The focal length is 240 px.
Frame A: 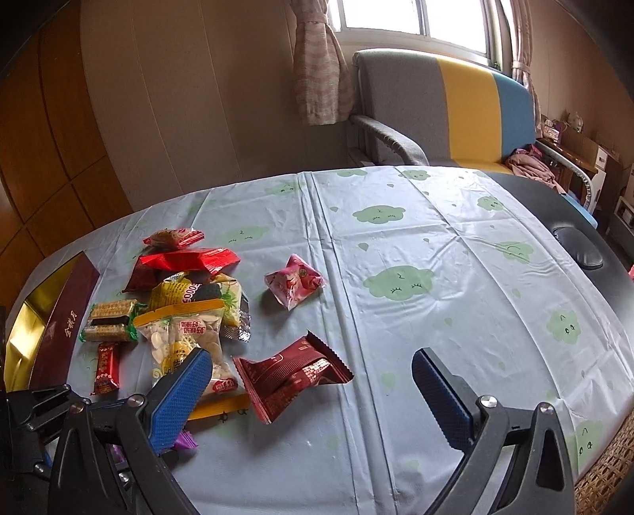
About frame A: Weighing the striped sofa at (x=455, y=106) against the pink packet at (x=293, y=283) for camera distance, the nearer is the pink packet.
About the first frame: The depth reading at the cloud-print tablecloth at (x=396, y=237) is two hundred sixty-nine millimetres.
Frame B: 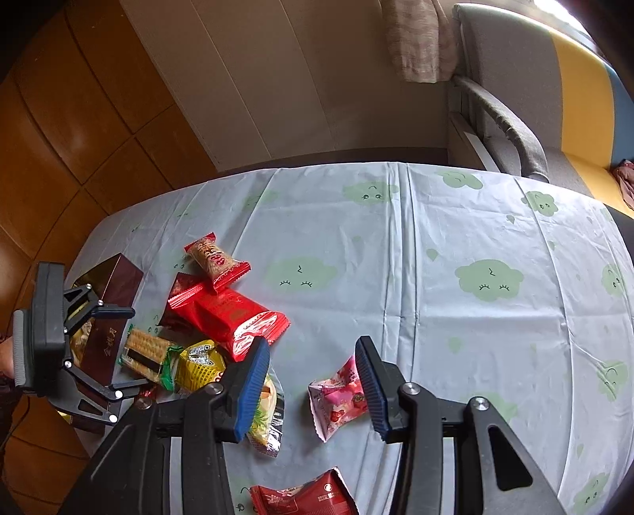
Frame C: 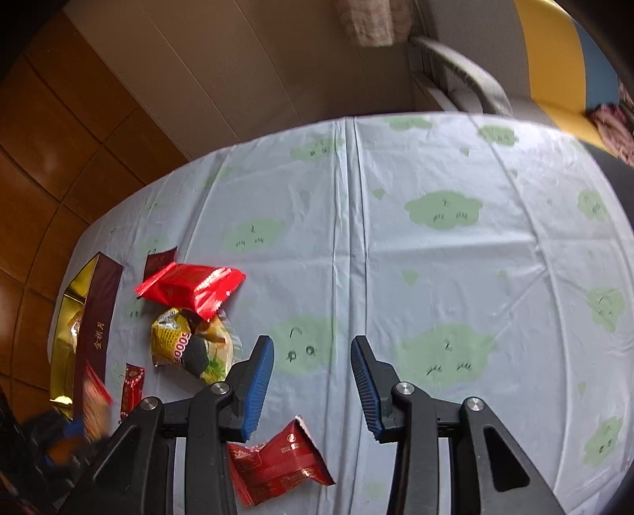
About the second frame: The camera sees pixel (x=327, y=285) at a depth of two hundred twenty millimetres.
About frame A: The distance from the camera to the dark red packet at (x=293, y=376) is one hundred thirty-eight millimetres.
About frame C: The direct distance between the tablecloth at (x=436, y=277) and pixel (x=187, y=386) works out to two hundred twenty-seven millimetres.
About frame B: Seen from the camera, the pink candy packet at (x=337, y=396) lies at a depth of one hundred forty-two millimetres.
